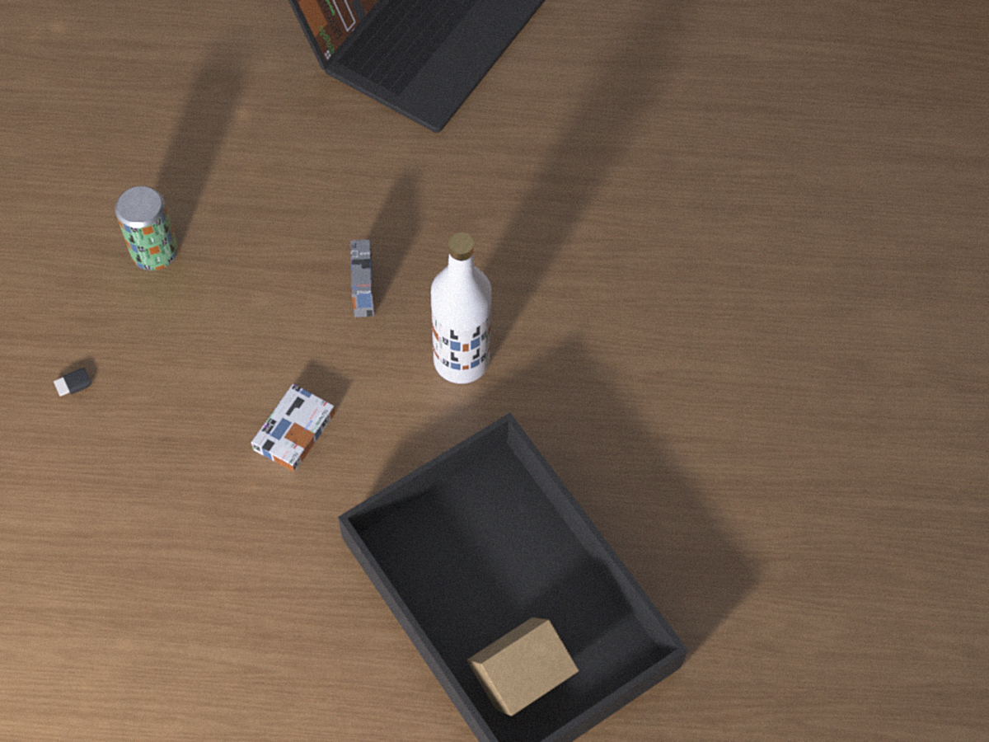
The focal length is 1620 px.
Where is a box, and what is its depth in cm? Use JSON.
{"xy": [293, 428], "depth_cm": 212.5}
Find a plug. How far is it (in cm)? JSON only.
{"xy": [73, 382], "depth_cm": 216.3}
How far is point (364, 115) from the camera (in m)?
2.383
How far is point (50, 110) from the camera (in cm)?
237.8
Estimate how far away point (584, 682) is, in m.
2.000
